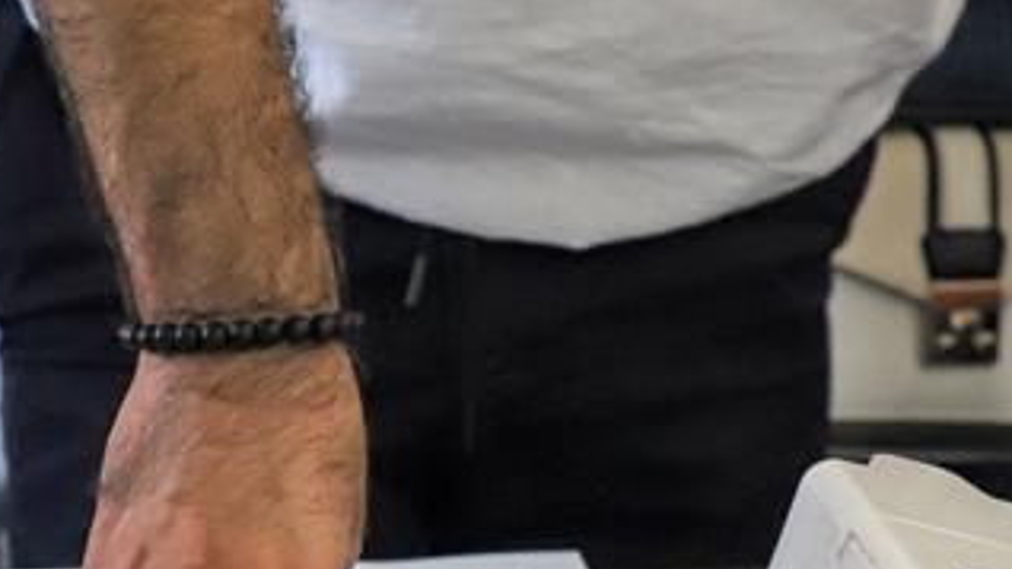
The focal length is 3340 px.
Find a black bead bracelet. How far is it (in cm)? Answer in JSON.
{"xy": [240, 335], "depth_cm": 103.1}
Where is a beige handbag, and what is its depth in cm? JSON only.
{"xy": [994, 281], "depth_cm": 173.3}
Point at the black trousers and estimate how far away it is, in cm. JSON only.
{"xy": [447, 360], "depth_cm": 128.3}
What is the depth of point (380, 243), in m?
1.255
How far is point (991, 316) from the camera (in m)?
1.741
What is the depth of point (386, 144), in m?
1.237
